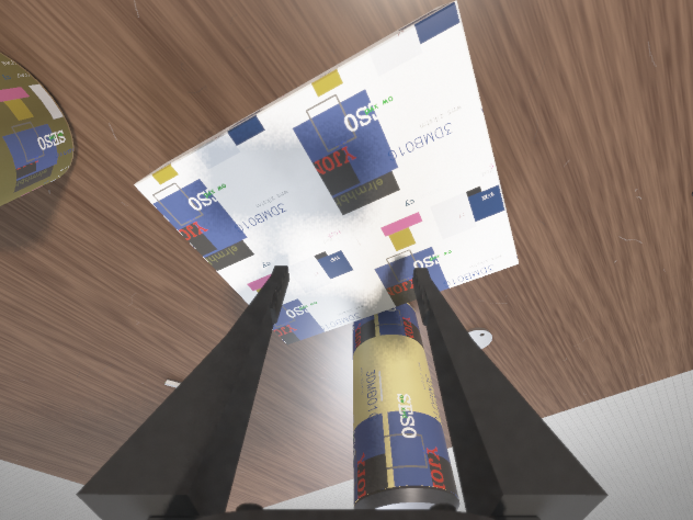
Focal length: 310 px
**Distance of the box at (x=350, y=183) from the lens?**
About 157 mm.

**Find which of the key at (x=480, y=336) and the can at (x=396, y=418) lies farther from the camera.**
The key, I'd say.

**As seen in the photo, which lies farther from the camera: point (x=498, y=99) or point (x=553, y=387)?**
Point (x=553, y=387) sits farther back.

